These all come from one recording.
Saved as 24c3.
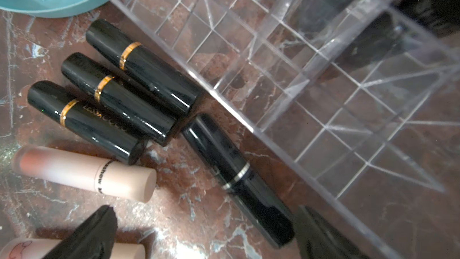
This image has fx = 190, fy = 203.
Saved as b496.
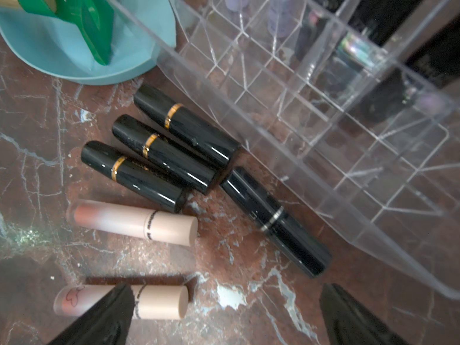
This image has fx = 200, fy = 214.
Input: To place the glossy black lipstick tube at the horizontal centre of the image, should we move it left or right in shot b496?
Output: left
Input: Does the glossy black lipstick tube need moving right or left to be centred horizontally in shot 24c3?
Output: right
